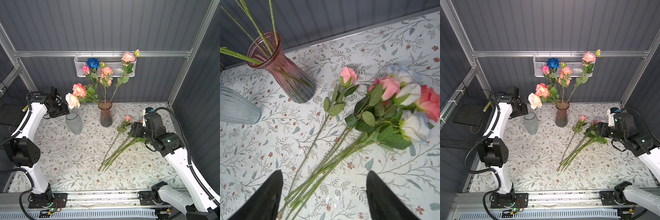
How much reach is still needed along the approach axis to get level with the loose flowers at (x=369, y=117)? No need to be exact. Answer: About 214mm, forward only.
Along the direction of approach, how far does the pink bud at (x=348, y=75) lie ahead of the tips? No need to be exact. Answer: I'd say 330mm.
Please say if the loose flowers at (x=369, y=117) is on the left or right of the tool. Answer: Easy: right.
Determine the left-right offset of the pink bud at (x=348, y=75) from the fingertips. No need to be exact. Answer: Close to 82mm to the right.
